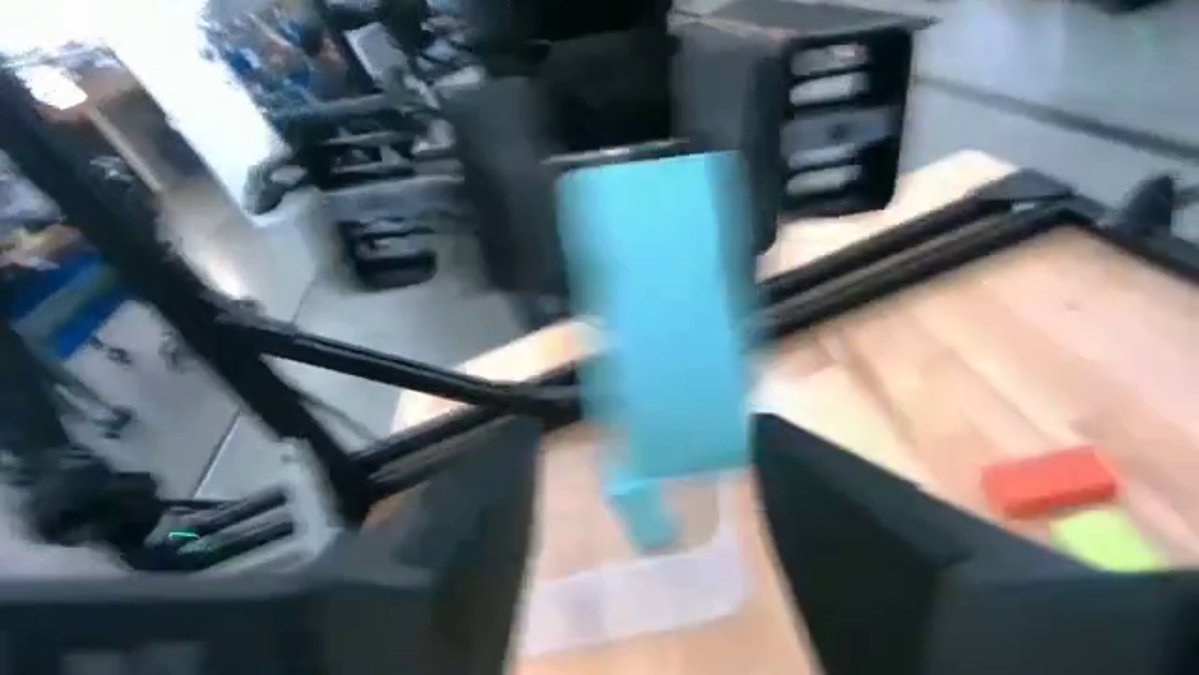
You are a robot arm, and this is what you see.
Give me the longest visible dimension of the teal block at (x=656, y=214). (Unit: cm) Just the number.
=> 5.8
Would a ruler show the teal block at (x=656, y=214) as wider than 1 centimetre?
=> yes
Quick check: width of the red block at (x=1035, y=486) in cm? Just the number.
=> 3.2
The red block at (x=1035, y=486) — depth in cm? Just the number.
=> 35.6
Estimate, in the real 3D scene, the distance from the teal block at (x=656, y=214) to the red block at (x=1035, y=486). (Unit: cm) Just the number.
=> 36.8
